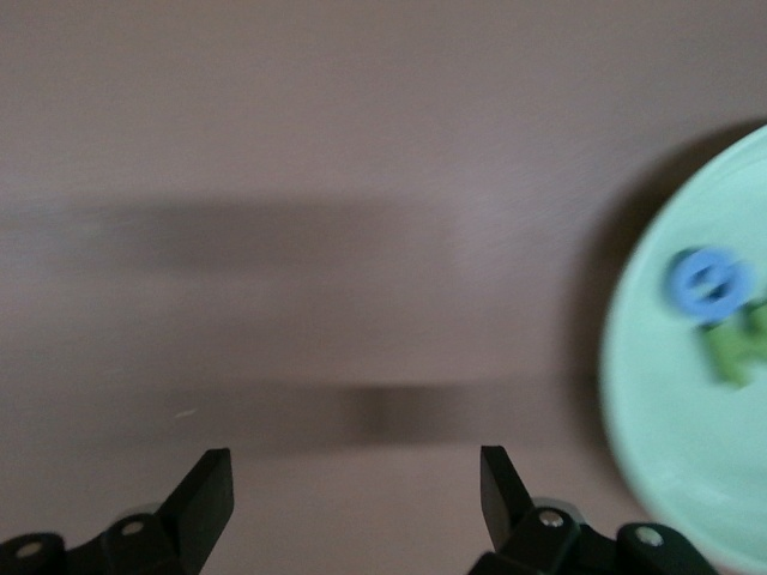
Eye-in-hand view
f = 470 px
If the goal is alignment with the blue letter @ (710,284), is the correct sideways move for the gripper right or left? right
Based on this photo, does the green letter @ (740,347) appear right of the end effector? yes
Would 1 centimetre of travel straight ahead put the fingertips short of the blue letter @ (710,284)? yes
Would advancing the gripper 1.4 centimetres along its pointing direction carry the fingertips beyond the point level with the green letter @ (740,347)? no
